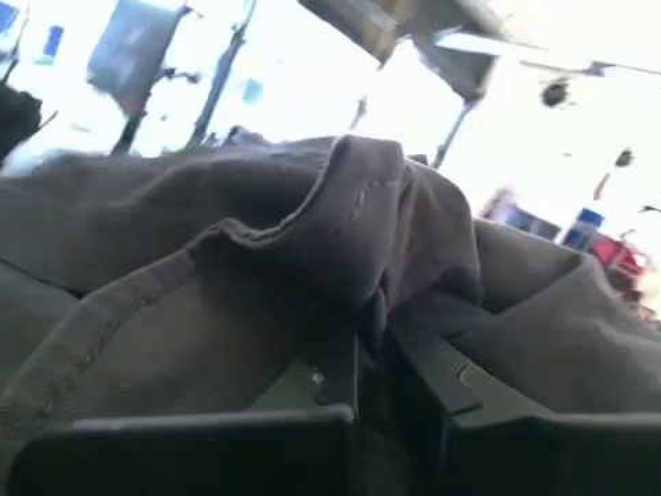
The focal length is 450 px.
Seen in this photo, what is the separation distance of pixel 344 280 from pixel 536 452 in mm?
56

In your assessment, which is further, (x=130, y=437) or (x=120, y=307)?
(x=120, y=307)

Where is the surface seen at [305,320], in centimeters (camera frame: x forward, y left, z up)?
(9.6, 0.5, -1.6)

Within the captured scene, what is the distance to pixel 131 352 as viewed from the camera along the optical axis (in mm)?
86

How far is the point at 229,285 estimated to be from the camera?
9.5 cm

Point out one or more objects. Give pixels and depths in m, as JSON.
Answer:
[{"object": "charcoal garment", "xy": [362, 298], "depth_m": 0.091}]

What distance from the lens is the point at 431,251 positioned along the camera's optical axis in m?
0.105

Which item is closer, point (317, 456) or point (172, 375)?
point (317, 456)

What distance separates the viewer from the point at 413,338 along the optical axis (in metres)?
0.085

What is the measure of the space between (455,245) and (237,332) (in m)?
0.054

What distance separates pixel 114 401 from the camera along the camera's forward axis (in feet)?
0.268

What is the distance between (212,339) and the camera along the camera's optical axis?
91mm

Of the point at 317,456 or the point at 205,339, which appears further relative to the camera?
the point at 205,339

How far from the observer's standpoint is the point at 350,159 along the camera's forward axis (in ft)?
0.287

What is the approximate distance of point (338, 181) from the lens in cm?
8.6

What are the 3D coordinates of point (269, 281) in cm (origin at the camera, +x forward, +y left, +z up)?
(9.7, 1.3, -0.7)

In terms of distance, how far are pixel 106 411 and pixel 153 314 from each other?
0.064 feet
